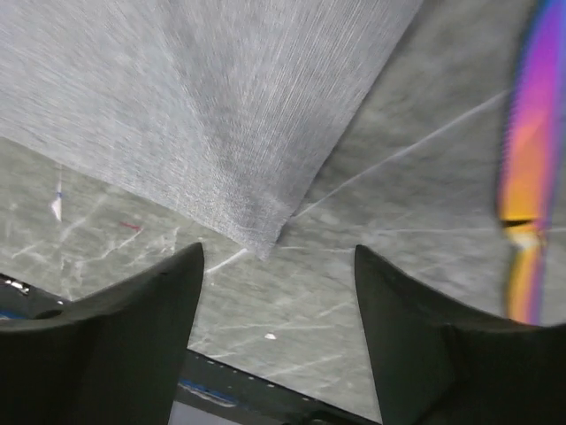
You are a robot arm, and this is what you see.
Q1. depth of the iridescent knife at pixel x=529, y=159
[cm] Roughly is fine. Spell it out.
A1. fifteen centimetres

Q2. Find the distance between the napkin at pixel x=203, y=106 and the camera. [cm] Roughly is fine. Spell it out.
A2. sixteen centimetres

Q3. Is the spot at x=367, y=272 more in the foreground than the spot at x=427, y=384? Write 1 for yes and 0 for no.
A3. 0

